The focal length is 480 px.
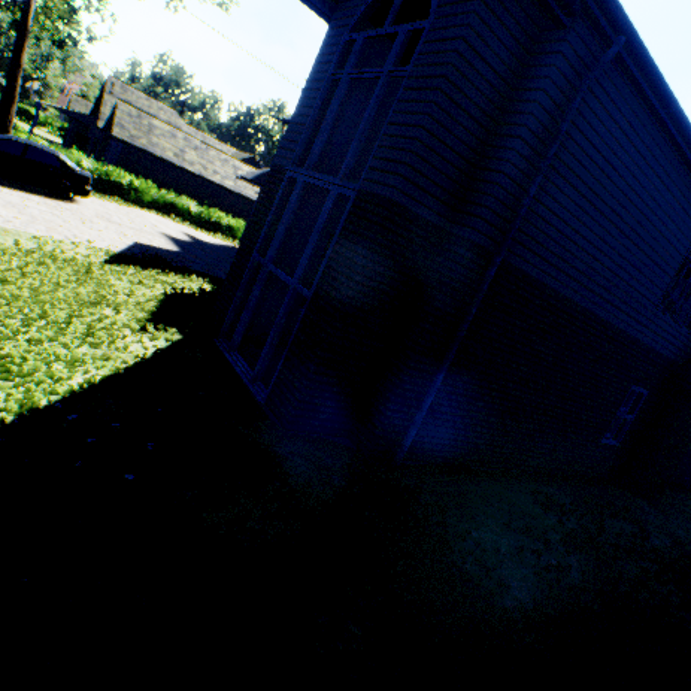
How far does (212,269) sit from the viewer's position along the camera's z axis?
1635 cm

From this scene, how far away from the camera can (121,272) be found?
491 inches

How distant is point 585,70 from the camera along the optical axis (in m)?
6.27

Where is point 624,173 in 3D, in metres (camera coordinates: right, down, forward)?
(4.70, -2.89, 7.59)

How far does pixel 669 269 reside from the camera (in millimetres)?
9616

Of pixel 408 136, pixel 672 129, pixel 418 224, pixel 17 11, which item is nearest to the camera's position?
pixel 408 136

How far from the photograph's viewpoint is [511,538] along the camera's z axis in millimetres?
6595

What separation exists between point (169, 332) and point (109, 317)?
139 cm

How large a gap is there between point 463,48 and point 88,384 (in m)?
6.65

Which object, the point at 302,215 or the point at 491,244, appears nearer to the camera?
the point at 491,244

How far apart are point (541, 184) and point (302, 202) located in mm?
4895

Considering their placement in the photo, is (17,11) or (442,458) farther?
(17,11)

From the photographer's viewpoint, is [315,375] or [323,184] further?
[323,184]

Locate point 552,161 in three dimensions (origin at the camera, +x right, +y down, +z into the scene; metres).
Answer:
(3.03, -2.68, 6.66)

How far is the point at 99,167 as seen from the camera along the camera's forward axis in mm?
29025

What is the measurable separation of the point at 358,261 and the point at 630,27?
466 cm

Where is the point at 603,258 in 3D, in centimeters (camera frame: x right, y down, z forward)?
(468, -157, 825)

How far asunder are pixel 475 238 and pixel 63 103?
92010 mm

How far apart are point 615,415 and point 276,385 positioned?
8431 mm

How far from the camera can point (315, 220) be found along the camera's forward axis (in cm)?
1013

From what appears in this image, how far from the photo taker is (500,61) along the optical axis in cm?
619

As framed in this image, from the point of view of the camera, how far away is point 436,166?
20.9ft

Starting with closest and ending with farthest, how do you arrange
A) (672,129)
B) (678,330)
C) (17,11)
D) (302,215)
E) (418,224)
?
(418,224)
(672,129)
(302,215)
(678,330)
(17,11)
